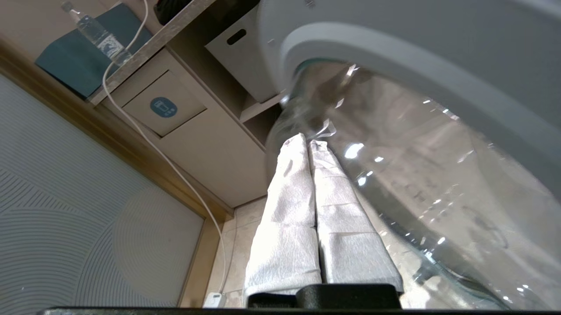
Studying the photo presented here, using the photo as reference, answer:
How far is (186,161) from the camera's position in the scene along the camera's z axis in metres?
1.292

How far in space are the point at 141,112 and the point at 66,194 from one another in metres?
0.390

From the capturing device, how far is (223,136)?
117.0 centimetres

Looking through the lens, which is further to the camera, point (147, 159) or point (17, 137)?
point (147, 159)

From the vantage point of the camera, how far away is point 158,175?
129.7 cm

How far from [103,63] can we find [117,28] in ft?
0.827

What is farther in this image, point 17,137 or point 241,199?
point 241,199

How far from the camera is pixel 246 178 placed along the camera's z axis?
1.348 meters

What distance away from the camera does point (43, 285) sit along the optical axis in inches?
33.66

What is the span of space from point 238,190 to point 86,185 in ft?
2.072

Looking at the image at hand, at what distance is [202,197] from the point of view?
1.425 metres

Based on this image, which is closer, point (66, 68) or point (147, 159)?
point (66, 68)

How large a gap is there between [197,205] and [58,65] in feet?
2.621

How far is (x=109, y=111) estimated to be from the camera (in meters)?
1.131

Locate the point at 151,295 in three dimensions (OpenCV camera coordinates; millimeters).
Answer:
(-497, 526, 1100)

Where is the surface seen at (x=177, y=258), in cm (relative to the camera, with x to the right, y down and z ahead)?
(-45.1, 43.0, 125.0)

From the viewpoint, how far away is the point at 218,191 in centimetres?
142.6
